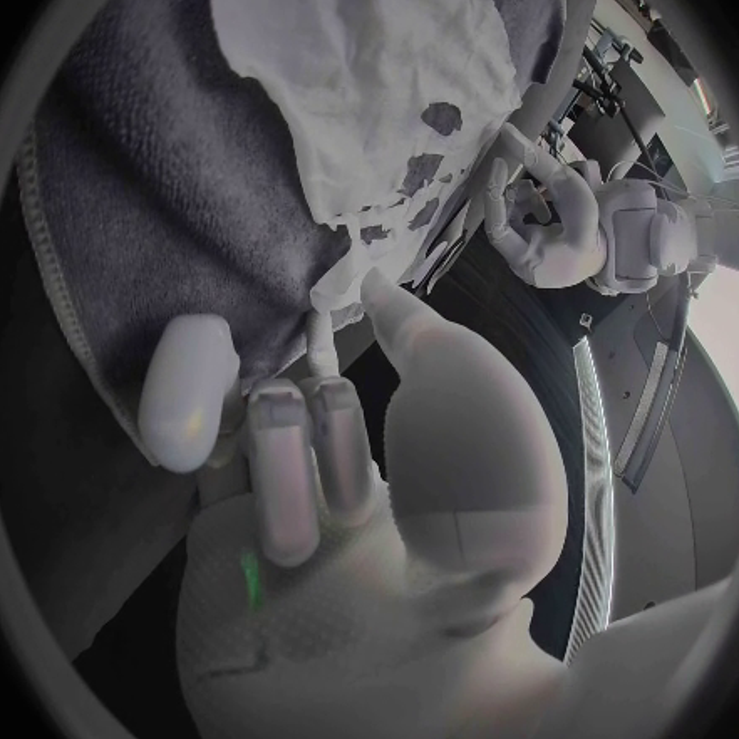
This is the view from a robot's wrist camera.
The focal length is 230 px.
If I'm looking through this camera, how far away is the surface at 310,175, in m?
I'd say 0.071 m.
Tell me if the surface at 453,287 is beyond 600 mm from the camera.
Yes.
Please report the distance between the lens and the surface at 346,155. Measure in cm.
7.7 cm from the camera.
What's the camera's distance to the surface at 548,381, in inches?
51.7 in, roughly.
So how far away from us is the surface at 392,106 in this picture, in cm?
I'd estimate 7.2 cm.
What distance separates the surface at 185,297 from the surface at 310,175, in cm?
Best guess: 5.8 cm.
